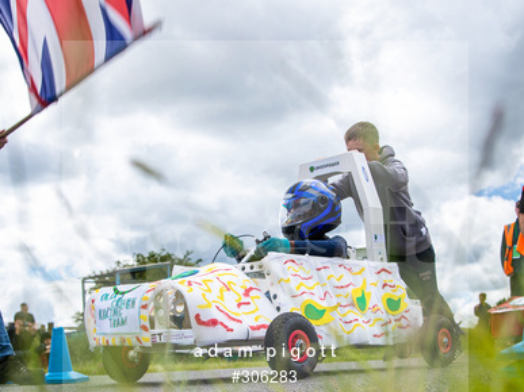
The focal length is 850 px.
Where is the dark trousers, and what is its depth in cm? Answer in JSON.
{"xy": [423, 281], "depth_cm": 511.0}
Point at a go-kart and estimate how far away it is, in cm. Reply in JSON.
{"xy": [274, 303], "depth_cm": 451.9}
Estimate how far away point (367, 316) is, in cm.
491.4
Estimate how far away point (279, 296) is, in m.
4.538
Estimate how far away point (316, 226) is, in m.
4.917
